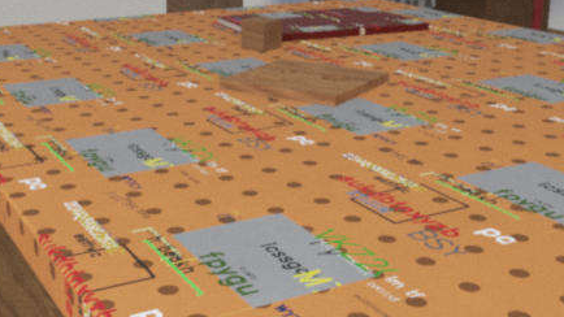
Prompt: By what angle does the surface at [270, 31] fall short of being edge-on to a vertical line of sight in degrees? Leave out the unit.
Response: 0

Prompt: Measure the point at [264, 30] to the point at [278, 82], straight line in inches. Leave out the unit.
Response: 8

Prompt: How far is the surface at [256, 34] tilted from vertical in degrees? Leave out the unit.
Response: 0

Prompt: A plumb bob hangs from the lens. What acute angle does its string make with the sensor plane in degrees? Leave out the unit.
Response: 18

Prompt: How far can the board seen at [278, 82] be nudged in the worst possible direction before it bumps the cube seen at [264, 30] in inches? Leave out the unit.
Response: 3

